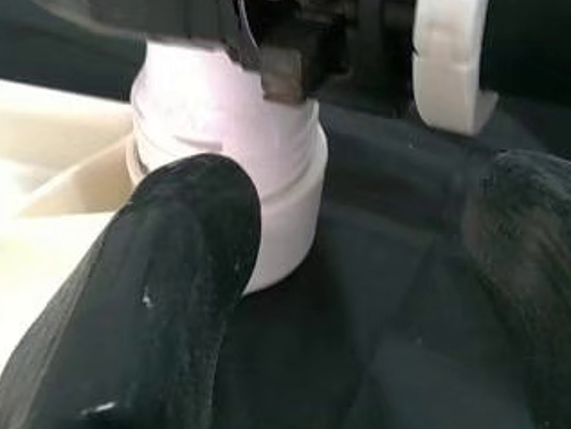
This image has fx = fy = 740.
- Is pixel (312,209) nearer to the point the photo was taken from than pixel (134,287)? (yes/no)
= No
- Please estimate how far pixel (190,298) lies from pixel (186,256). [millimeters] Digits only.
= 5
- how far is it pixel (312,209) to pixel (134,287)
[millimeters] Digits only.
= 162
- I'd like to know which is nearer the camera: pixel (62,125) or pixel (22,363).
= pixel (22,363)
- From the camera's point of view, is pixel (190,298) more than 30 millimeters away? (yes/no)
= Yes
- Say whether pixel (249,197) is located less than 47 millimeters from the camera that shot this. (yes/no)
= No
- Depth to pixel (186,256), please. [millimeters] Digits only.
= 74
